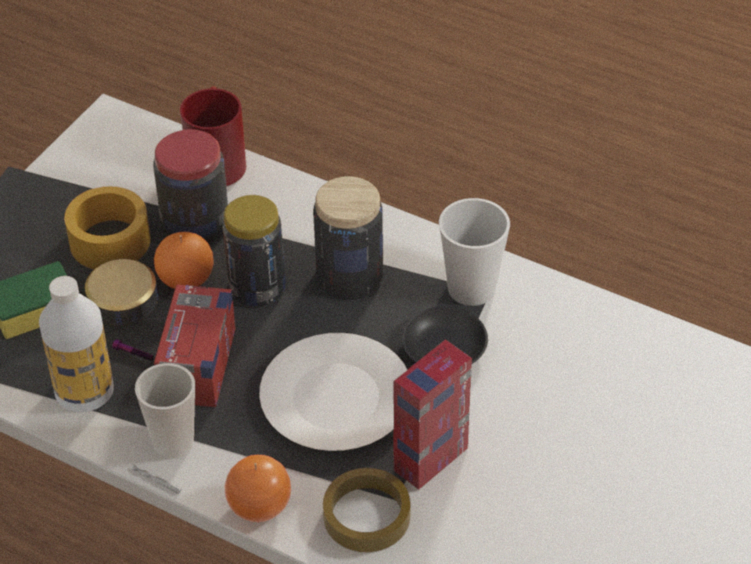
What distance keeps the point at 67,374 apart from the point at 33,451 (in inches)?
43.07

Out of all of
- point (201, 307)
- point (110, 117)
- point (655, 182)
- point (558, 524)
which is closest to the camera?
point (558, 524)

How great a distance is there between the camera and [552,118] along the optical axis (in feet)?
11.945

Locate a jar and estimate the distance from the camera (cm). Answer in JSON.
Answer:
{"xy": [348, 236], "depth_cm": 210.1}

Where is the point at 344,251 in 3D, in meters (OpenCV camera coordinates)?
(-0.037, -0.036, 2.119)

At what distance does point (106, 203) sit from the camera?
2260mm

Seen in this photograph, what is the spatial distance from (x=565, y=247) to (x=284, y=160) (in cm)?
59.6

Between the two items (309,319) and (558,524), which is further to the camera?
(309,319)

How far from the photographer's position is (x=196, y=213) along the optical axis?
2.201 meters

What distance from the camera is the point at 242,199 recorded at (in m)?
2.119

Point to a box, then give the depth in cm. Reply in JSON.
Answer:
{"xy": [431, 413], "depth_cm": 190.8}

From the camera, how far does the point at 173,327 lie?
206.1cm

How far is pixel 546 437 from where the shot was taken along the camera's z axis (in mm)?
2035

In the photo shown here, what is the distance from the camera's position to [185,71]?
3.756 metres

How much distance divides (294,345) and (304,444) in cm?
14.8

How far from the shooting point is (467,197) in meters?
3.486

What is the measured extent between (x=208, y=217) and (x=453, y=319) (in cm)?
33.1

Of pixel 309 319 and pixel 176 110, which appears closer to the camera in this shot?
pixel 309 319

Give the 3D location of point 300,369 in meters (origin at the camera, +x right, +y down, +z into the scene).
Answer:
(-0.088, 0.102, 2.098)
